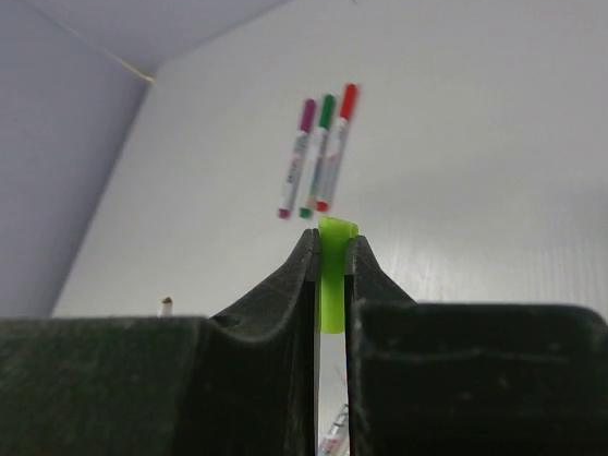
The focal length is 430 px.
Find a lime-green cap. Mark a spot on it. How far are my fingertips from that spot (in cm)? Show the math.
Where the fingertips would meet: at (348, 239), depth: about 14.9 cm
Lime-green cap: at (338, 232), depth: about 14.2 cm
Forward = object depth - fingertip depth = 14.2 - 14.9 = -0.7 cm
Right of the fingertips: about -0.3 cm
Down from the fingertips: about -0.3 cm
Straight-line distance = sqrt(forward^2 + right^2 + down^2) = sqrt((-0.7)^2 + (-0.3)^2 + (-0.3)^2) = 0.8 cm
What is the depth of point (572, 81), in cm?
31.7
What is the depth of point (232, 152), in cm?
54.2
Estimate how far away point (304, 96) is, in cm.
50.4
